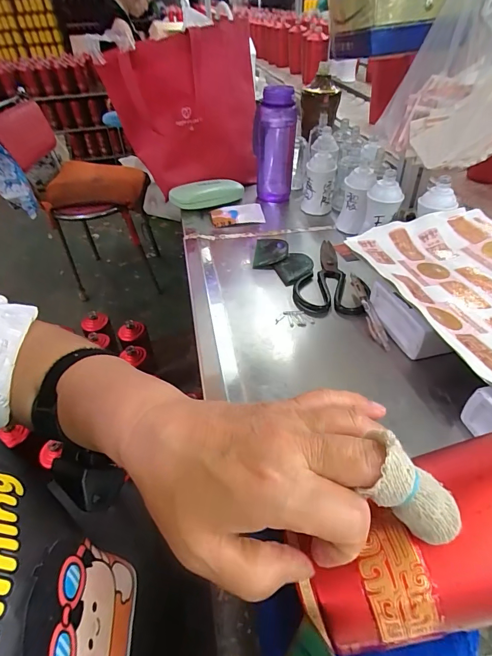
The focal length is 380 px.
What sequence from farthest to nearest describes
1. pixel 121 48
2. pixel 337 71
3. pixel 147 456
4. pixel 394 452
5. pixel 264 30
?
pixel 264 30, pixel 337 71, pixel 121 48, pixel 147 456, pixel 394 452

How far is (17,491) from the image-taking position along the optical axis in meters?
0.221

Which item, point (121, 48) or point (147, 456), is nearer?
point (147, 456)

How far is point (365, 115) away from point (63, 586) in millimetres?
1422

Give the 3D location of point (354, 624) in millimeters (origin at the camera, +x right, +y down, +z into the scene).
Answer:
(57, 154, 197)

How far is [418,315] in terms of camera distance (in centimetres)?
41.8

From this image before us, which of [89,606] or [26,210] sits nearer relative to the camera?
[89,606]

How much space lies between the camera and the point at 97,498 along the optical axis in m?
0.266

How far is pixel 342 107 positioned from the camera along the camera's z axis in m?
1.300

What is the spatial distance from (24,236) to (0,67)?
0.976 meters

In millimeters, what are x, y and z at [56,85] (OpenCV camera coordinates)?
(-1088, -1393, 2174)

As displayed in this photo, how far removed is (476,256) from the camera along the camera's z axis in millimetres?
507

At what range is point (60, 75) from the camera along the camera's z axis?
212.8cm

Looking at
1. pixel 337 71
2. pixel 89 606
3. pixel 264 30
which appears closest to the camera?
pixel 89 606

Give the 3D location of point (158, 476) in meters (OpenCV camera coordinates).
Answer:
(-0.043, 0.073, 0.184)

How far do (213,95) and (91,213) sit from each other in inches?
31.54

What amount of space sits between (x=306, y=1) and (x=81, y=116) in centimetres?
140.8

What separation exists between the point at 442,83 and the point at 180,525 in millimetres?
574

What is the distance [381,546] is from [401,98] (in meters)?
0.531

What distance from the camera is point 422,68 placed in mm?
471

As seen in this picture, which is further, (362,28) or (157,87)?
(157,87)

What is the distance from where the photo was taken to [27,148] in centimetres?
148.9

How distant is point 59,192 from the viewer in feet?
4.459
